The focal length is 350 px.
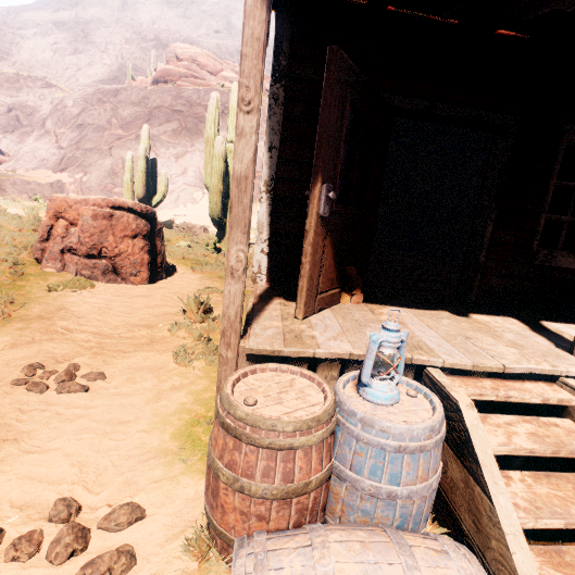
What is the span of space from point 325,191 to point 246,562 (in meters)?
2.48

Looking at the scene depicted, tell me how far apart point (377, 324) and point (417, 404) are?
133cm

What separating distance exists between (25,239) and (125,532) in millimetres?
7801

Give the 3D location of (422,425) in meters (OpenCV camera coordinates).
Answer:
(0.67, 0.68, 1.67)

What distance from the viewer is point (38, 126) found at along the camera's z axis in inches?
1734

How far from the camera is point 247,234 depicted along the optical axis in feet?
7.90

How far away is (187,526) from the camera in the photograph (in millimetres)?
2046

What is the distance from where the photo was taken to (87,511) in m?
2.09

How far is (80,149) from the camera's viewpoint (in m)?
35.2

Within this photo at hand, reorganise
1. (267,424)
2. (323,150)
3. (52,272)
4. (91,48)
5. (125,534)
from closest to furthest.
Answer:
(267,424), (125,534), (323,150), (52,272), (91,48)

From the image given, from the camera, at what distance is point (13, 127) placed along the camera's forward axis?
48.7 m

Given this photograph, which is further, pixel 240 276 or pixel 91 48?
pixel 91 48

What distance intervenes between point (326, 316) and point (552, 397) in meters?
1.88

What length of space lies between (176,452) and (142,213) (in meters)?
5.30

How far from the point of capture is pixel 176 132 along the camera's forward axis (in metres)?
33.0

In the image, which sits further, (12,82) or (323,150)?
(12,82)

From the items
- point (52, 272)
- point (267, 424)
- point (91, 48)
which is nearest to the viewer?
point (267, 424)

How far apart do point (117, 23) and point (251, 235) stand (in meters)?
79.9

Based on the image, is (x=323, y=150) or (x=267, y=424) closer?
(x=267, y=424)

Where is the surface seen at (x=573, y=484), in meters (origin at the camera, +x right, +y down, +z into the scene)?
(1.85, 1.27, 2.13)

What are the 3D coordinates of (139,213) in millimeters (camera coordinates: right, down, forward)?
(-2768, -1391, 6743)

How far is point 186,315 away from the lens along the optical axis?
5.48 m

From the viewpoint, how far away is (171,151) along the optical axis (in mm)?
32048
